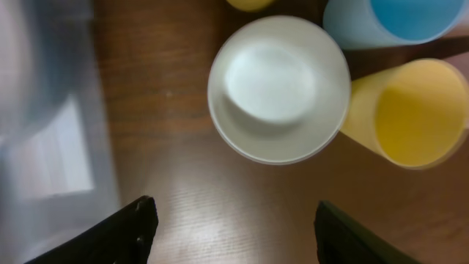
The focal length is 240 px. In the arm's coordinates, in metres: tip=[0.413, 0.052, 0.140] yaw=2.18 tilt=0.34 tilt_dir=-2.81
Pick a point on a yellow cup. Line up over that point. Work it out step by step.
Yellow cup: pixel (414, 110)
Where the gripper would land: (219, 150)
Offset right in the image ≈ 0.162 m
Offset up in the image ≈ 0.042 m
Image right, in the arm's axes = (cos(yaw), sin(yaw)) = (cos(2.18), sin(2.18)) = (-0.572, 0.820)
Image up, in the arm's axes = (-sin(yaw), cos(yaw)) = (-0.820, -0.572)
Move = offset right × image right + offset up × image up = 0.162 × (-0.572, 0.820) + 0.042 × (-0.820, -0.572) = (-0.127, 0.109) m
Goal = tip + move = (0.413, 0.052) + (-0.127, 0.109) = (0.286, 0.161) m
Distance to move = √((-0.127)² + 0.109²) = 0.167 m
Lined up already (within 0.02 m)? 0.167 ≥ 0.02, so no
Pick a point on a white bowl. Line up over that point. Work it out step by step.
White bowl: pixel (278, 87)
Where the gripper would land: (219, 150)
Offset right in the image ≈ 0.060 m
Offset up in the image ≈ 0.064 m
Image right, in the arm's axes = (cos(yaw), sin(yaw)) = (cos(2.18), sin(2.18)) = (-0.572, 0.820)
Image up, in the arm's axes = (-sin(yaw), cos(yaw)) = (-0.820, -0.572)
Move = offset right × image right + offset up × image up = 0.060 × (-0.572, 0.820) + 0.064 × (-0.820, -0.572) = (-0.087, 0.013) m
Goal = tip + move = (0.413, 0.052) + (-0.087, 0.013) = (0.326, 0.065) m
Distance to move = √((-0.087)² + 0.013²) = 0.088 m
Lined up already (within 0.02 m)? 0.088 ≥ 0.02, so no
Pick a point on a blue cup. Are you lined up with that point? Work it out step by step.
Blue cup: pixel (399, 21)
Where the gripper would land: (219, 150)
Offset right in the image ≈ 0.138 m
Offset up in the image ≈ 0.111 m
Image right, in the arm's axes = (cos(yaw), sin(yaw)) = (cos(2.18), sin(2.18)) = (-0.572, 0.820)
Image up, in the arm's axes = (-sin(yaw), cos(yaw)) = (-0.820, -0.572)
Move = offset right × image right + offset up × image up = 0.138 × (-0.572, 0.820) + 0.111 × (-0.820, -0.572) = (-0.170, 0.050) m
Goal = tip + move = (0.413, 0.052) + (-0.170, 0.050) = (0.243, 0.102) m
Distance to move = √((-0.170)² + 0.050²) = 0.177 m
Lined up (within 0.02 m)? 0.177 ≥ 0.02, so no
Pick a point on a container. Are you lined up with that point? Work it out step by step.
Container: pixel (44, 147)
Where the gripper would land: (219, 150)
Offset right in the image ≈ -0.169 m
Offset up in the image ≈ 0.007 m
Image right, in the arm's axes = (cos(yaw), sin(yaw)) = (cos(2.18), sin(2.18)) = (-0.572, 0.820)
Image up, in the arm's axes = (-sin(yaw), cos(yaw)) = (-0.820, -0.572)
Move = offset right × image right + offset up × image up = -0.169 × (-0.572, 0.820) + 0.007 × (-0.820, -0.572) = (0.091, -0.143) m
Goal = tip + move = (0.413, 0.052) + (0.091, -0.143) = (0.504, -0.091) m
Distance to move = √(0.091² + (-0.143)²) = 0.169 m
Lined up (within 0.02 m)? 0.169 ≥ 0.02, so no
